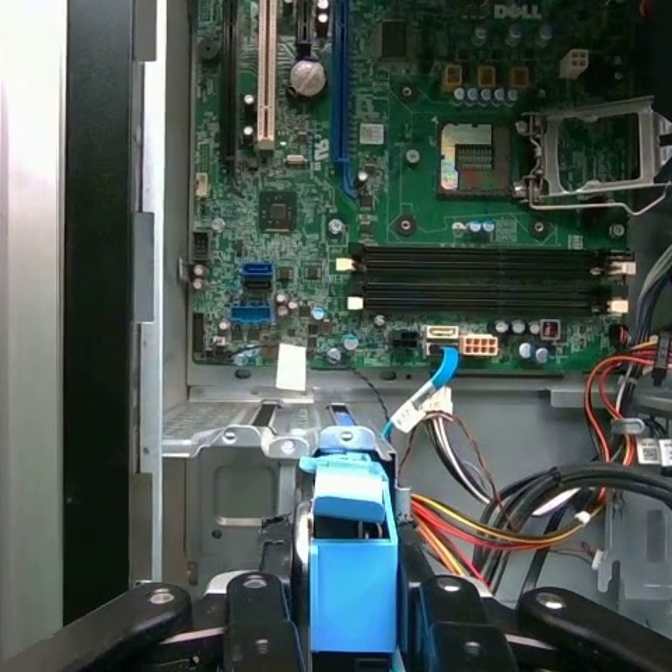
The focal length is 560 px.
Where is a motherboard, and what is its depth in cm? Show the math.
Location: (405, 167)
Edge pixels: (193, 186), (651, 186)
Apparent size = 651 - 193 = 458 px
Actual size: about 24.4 cm
Distance from the camera = focal length * actual size / apparent size = 560 * 24.4 / 458 = 29.8 cm
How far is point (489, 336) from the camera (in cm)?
30.1
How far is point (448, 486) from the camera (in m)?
0.32
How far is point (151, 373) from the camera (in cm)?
16.3
